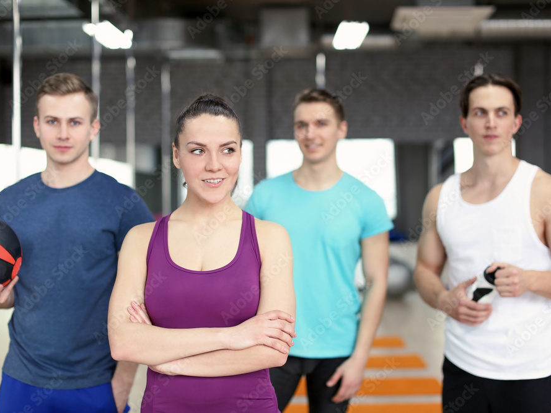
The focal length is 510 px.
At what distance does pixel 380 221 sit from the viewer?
2.01 m

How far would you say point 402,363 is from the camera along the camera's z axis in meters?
4.24

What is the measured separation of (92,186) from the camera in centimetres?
178

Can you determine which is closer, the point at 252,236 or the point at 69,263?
the point at 252,236

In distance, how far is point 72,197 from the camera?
1751mm

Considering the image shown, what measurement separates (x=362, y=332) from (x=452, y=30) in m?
5.59

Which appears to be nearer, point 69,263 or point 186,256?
point 186,256

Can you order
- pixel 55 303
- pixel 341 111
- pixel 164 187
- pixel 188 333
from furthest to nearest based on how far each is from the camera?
pixel 164 187 > pixel 341 111 > pixel 55 303 > pixel 188 333

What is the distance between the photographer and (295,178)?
214cm

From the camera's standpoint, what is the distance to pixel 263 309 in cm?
131

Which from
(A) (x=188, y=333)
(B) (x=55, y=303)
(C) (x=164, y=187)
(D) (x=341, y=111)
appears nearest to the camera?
(A) (x=188, y=333)

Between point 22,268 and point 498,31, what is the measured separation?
270 inches

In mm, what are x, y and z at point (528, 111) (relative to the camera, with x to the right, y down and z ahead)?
(4374, -1636, 8716)

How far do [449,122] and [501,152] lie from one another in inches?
303

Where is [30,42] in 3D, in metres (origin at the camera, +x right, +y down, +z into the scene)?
(-3.19, -2.14, 6.72)

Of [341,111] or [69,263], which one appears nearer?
[69,263]

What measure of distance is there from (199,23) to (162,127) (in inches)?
104

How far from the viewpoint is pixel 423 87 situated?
355 inches

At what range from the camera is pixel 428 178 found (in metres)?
9.28

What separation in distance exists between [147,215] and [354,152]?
7.53 metres

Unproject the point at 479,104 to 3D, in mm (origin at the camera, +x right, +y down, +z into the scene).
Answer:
(724, -361, 1797)

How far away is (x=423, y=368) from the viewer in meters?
4.10

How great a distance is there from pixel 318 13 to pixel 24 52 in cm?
426
